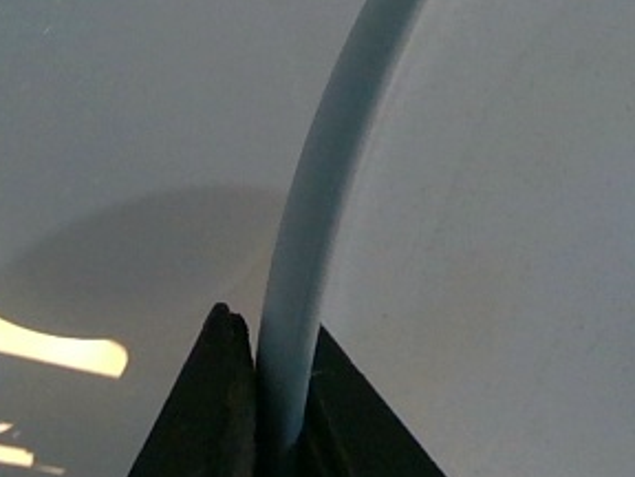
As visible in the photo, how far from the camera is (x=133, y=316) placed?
25.5 centimetres

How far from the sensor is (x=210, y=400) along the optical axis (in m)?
0.08

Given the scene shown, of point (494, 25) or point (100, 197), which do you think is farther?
point (100, 197)

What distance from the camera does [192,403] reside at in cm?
8.3

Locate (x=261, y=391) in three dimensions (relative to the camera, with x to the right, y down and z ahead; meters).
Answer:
(-0.006, 0.015, 0.087)

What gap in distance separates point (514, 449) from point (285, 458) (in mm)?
73

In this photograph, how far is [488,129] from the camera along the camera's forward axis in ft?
0.43

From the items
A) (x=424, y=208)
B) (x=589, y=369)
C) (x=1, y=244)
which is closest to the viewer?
(x=424, y=208)

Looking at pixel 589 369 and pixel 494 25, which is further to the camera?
pixel 589 369

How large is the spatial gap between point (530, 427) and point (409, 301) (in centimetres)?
3.7

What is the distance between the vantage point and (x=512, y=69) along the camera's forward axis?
0.436 ft

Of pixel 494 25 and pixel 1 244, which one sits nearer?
pixel 494 25

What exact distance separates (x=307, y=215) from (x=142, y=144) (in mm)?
168

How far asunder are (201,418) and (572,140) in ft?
0.28

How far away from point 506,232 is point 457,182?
0.01 m

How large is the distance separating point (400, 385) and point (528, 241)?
31 millimetres

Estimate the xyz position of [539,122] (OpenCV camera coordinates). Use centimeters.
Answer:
(3.3, -1.8, 13.8)

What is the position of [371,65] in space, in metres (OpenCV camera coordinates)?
(0.005, -0.017, 0.087)

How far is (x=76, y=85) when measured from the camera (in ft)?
0.77

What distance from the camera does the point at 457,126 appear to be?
128 mm

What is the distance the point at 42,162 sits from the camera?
23.2 cm

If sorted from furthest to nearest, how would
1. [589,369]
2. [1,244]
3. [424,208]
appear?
[1,244]
[589,369]
[424,208]

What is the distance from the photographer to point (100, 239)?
0.24 meters
